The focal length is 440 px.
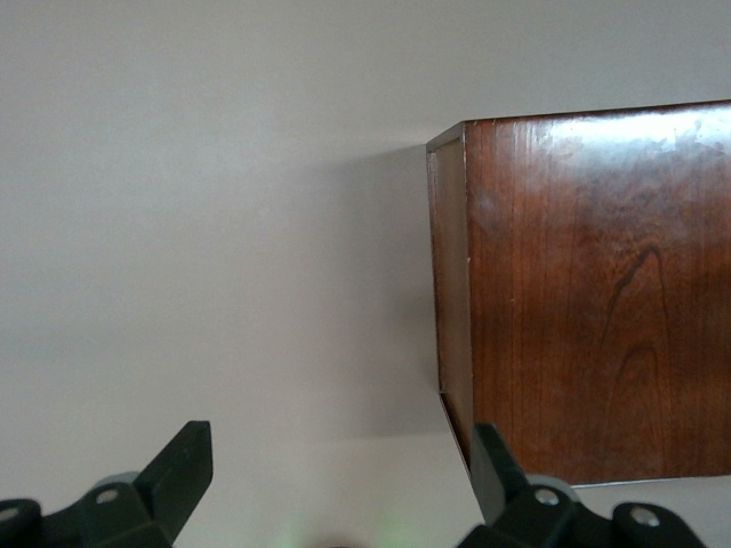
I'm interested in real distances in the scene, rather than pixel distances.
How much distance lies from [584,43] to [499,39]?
0.104m

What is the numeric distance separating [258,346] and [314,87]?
0.347m

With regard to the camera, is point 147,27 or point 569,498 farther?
point 147,27

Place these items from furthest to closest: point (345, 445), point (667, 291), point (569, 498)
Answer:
point (345, 445)
point (667, 291)
point (569, 498)

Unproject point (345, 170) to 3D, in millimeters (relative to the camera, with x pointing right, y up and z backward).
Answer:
(-30, 138, -563)

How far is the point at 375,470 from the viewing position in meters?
0.653

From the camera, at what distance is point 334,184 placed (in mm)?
567

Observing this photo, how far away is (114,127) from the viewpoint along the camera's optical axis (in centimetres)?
54.9

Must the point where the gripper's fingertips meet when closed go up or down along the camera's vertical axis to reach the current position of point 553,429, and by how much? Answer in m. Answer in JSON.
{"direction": "down", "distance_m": 0.077}

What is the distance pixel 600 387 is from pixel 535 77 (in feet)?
1.237

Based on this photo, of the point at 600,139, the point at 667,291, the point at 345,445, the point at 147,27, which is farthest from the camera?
the point at 345,445

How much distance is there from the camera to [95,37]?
528 mm

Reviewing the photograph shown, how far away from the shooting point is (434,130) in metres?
0.555

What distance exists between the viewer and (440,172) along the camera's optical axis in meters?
0.492

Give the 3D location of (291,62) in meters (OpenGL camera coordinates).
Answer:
(-0.094, 0.264, -0.536)

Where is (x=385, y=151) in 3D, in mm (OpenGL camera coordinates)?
(21, 161, -559)

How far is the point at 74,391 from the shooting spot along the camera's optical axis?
0.620 m

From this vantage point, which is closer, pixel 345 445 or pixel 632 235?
pixel 632 235

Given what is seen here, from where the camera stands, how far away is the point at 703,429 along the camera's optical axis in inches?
16.08

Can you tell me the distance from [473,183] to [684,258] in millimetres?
196

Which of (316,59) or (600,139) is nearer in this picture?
(600,139)

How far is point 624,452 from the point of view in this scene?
16.26 inches

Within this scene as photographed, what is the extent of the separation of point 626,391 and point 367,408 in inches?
13.43

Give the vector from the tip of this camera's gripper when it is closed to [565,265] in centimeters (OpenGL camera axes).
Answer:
(17.8, 7.4, -21.2)

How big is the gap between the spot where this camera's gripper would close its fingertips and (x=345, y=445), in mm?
513

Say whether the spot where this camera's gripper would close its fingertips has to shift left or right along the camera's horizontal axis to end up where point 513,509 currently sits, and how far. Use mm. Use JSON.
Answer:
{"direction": "right", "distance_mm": 45}

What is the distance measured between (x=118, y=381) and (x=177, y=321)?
5.03 inches
